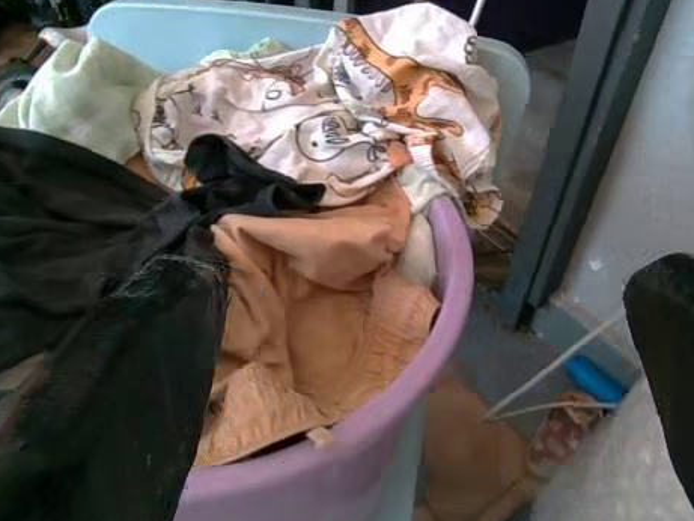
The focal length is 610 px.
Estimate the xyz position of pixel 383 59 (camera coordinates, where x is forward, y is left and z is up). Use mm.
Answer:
(449, -27, 148)

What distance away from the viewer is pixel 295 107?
468 millimetres

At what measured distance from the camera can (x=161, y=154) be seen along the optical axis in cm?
45.7

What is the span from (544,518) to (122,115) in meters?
0.39

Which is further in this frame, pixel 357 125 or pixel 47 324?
pixel 357 125

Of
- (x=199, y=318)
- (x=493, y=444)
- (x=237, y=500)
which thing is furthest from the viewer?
(x=493, y=444)

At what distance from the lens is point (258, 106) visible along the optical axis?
1.576ft

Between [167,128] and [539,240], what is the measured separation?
2.204 ft

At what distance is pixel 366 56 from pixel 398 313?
20.6 centimetres

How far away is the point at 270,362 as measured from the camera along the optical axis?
0.34m

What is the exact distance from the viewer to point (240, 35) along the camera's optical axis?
0.52 metres

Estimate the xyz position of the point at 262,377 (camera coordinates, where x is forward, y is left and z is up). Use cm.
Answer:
(29.6, 3.9, -5.5)

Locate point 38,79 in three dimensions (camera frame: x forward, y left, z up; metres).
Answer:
(0.437, 0.214, 0.126)

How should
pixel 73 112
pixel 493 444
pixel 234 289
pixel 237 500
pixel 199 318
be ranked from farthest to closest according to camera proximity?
pixel 493 444
pixel 73 112
pixel 234 289
pixel 237 500
pixel 199 318

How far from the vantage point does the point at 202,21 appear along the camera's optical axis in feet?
1.71

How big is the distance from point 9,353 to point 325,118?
256mm

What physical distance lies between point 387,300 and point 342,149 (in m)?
0.13

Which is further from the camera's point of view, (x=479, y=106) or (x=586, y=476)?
(x=479, y=106)

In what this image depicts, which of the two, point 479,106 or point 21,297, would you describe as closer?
point 21,297

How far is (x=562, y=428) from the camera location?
0.93m

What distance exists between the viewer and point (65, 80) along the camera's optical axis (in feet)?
1.41

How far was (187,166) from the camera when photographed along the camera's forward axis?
0.41m

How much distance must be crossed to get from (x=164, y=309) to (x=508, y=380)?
1.03 m
